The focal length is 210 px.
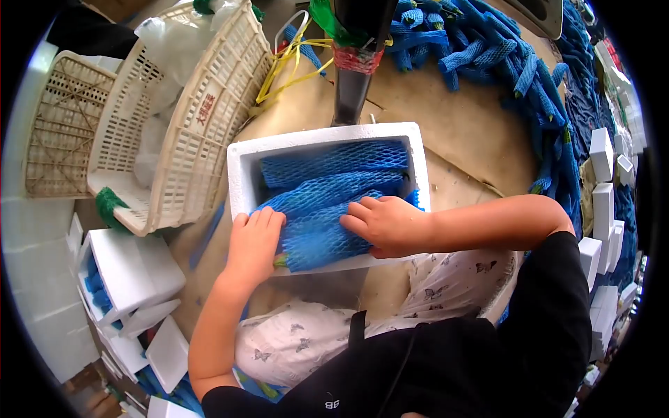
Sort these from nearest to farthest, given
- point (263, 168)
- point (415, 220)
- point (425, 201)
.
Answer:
point (415, 220) → point (425, 201) → point (263, 168)

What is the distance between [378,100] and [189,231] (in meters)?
0.69

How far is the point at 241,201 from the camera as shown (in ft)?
1.12

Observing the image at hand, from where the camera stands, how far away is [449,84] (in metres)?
0.53

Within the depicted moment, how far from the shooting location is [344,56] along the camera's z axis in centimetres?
21.8

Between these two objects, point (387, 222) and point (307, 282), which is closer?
point (387, 222)

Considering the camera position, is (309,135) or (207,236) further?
(207,236)

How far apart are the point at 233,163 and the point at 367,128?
0.23 meters

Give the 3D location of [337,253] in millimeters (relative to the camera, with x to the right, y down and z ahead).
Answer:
(18, 76, 315)

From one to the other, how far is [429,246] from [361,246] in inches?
4.17

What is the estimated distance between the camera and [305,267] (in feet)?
1.00

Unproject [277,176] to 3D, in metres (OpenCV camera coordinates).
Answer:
(-0.084, -0.046, 0.369)

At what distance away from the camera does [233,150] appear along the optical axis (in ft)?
1.10

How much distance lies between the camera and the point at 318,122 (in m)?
0.59

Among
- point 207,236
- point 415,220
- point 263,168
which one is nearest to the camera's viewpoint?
point 415,220

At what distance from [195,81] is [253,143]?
7.50 inches

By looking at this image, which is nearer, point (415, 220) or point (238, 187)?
point (415, 220)

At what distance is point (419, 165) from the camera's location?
33.2 centimetres

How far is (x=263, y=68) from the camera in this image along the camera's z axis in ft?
1.74

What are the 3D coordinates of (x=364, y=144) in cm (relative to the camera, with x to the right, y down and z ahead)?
(6.5, -9.7, 34.9)

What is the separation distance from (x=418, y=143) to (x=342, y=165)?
136 mm

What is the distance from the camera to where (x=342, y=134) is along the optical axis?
1.094 feet

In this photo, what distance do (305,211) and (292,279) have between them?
0.950ft
